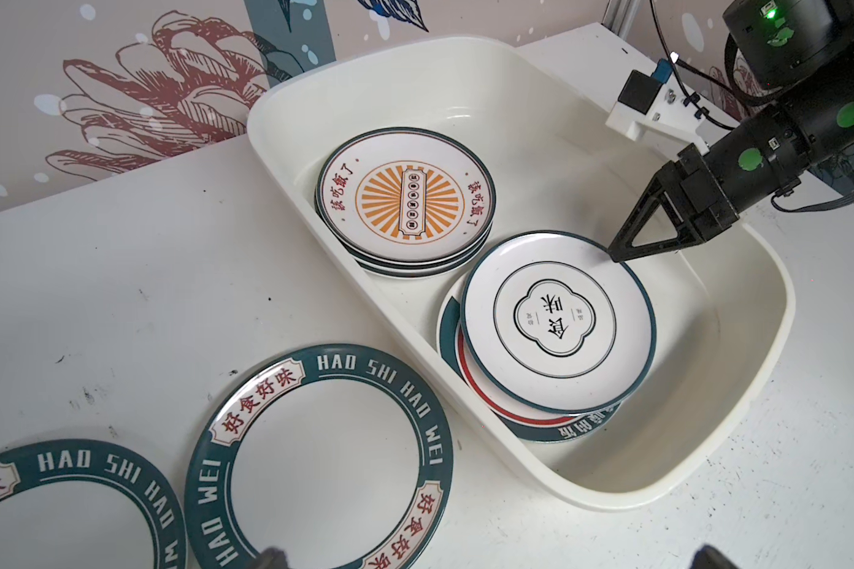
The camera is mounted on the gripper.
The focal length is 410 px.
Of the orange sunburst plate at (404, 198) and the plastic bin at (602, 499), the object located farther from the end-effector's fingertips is the orange sunburst plate.
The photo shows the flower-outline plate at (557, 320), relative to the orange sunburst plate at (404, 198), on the right.
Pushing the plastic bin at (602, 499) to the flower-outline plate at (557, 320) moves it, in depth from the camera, farther
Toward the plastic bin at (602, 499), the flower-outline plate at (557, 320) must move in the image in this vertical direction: down.
